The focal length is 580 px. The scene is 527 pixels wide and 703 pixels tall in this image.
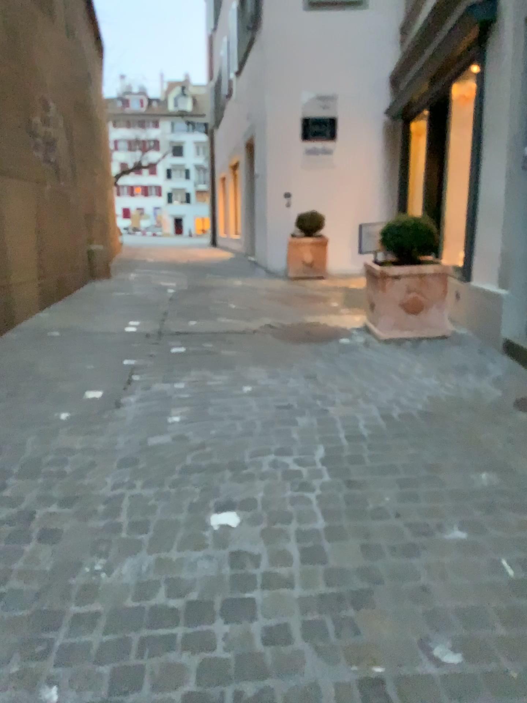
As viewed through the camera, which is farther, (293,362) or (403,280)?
(403,280)

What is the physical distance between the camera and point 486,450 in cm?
260

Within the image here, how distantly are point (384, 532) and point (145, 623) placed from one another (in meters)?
0.87

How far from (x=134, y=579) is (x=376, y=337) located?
120 inches

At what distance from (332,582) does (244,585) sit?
272 mm

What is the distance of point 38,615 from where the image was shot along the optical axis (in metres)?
1.68

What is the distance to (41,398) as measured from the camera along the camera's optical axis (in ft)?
10.8

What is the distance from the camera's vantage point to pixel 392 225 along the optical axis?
4.56m

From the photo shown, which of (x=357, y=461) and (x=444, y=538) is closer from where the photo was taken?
(x=444, y=538)

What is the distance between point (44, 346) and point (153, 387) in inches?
52.8

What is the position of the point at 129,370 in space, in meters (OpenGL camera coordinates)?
(-0.88, -0.18, -3.82)

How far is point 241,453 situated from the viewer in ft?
8.68

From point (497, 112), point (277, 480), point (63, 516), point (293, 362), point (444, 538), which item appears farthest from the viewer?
point (497, 112)

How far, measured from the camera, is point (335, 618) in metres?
1.64

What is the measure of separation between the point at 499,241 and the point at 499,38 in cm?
141

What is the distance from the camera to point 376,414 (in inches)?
119

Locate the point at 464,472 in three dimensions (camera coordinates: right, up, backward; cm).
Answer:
(84, -54, -242)

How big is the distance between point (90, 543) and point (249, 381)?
171cm

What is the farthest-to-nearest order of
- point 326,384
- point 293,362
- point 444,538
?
point 293,362
point 326,384
point 444,538

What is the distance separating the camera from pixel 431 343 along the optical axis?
169 inches

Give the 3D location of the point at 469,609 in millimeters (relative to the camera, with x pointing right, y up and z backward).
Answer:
(599, -769, -1672)

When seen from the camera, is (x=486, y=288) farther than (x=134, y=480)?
Yes

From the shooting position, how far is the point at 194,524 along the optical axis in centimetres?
211
